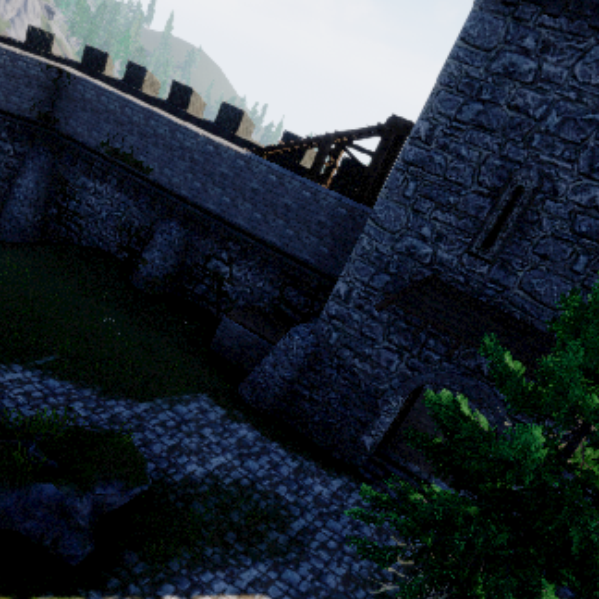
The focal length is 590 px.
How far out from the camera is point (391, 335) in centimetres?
1867

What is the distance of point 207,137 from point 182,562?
16.8m

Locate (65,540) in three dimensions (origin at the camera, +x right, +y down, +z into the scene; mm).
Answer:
(-4467, 4627, 10332)

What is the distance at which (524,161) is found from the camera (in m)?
16.8

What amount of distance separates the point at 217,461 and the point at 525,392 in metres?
9.18

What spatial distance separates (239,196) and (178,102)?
28.0ft

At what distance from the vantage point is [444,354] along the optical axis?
714 inches

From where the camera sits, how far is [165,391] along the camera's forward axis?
18.0 metres

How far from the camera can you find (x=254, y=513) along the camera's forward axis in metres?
15.0

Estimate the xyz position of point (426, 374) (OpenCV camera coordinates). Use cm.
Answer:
(357, 230, 1830)

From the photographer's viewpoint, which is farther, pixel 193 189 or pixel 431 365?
pixel 193 189

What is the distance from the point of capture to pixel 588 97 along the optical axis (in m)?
16.2

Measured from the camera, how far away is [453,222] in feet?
57.8

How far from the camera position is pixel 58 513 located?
10.3 metres

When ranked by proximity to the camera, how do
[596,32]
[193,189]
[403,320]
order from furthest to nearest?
[193,189]
[403,320]
[596,32]

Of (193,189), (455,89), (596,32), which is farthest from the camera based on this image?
(193,189)

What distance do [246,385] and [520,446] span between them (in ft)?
41.7

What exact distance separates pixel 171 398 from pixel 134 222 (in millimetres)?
11413

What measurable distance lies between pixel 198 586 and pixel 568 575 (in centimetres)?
692

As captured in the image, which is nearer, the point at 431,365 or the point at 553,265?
the point at 553,265

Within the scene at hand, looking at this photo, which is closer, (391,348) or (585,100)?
(585,100)

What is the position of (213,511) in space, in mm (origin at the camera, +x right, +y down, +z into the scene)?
(-2198, 5386, 14396)

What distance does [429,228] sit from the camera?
1788 centimetres
